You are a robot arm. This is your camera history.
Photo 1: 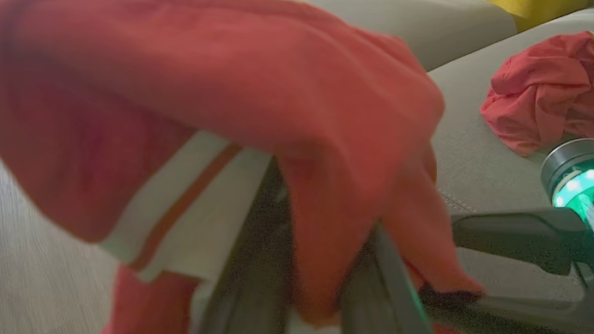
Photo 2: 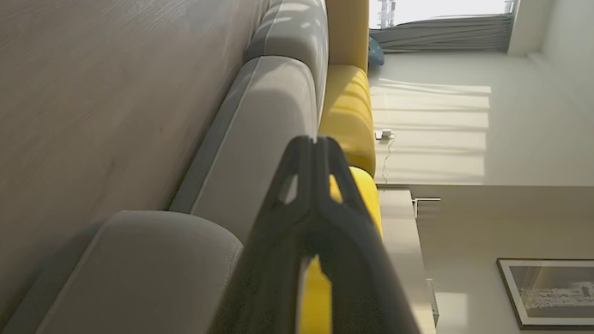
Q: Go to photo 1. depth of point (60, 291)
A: around 81.6cm
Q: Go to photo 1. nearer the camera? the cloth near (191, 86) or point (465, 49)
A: the cloth near (191, 86)
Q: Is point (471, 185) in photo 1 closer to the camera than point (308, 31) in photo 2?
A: yes
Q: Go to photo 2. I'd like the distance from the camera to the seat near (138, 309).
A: around 58.2cm
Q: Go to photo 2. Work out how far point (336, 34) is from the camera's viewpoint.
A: around 287.4cm
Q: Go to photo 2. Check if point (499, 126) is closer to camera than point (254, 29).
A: no
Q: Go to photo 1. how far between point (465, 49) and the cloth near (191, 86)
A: around 100.6cm
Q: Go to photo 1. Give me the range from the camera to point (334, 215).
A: around 7.7cm
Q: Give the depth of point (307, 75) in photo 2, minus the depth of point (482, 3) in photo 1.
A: 68.1cm
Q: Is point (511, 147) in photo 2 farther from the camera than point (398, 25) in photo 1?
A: yes
